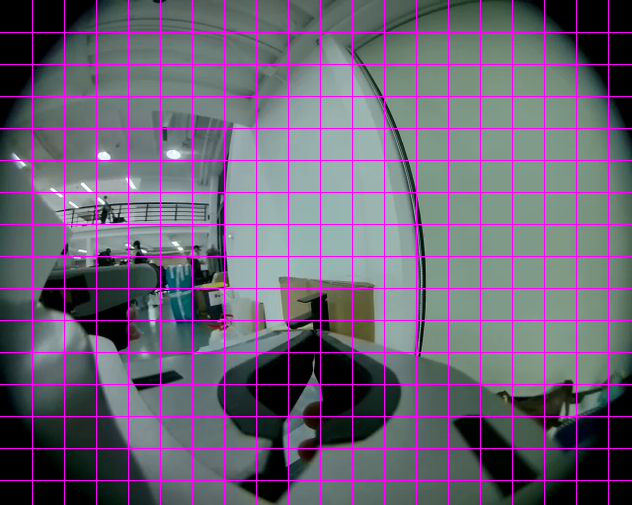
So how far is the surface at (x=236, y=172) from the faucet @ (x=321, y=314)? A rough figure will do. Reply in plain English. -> It comes to 86 inches.
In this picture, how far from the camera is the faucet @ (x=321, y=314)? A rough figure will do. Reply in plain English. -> Around 19 inches.
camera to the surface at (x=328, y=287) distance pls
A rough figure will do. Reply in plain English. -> 22 inches or so.
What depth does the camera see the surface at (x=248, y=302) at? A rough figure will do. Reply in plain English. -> It's about 49 inches away.
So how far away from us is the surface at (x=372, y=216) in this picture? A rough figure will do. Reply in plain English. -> About 17 inches from the camera.
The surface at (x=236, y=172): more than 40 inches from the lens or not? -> Yes
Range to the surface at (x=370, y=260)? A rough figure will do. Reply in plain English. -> It's about 18 inches away.
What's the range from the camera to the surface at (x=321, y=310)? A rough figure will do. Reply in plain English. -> Roughly 19 inches.
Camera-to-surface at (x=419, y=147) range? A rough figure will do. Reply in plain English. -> Close to 19 inches.
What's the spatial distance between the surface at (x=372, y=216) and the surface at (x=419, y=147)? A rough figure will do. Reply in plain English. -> approx 17 inches
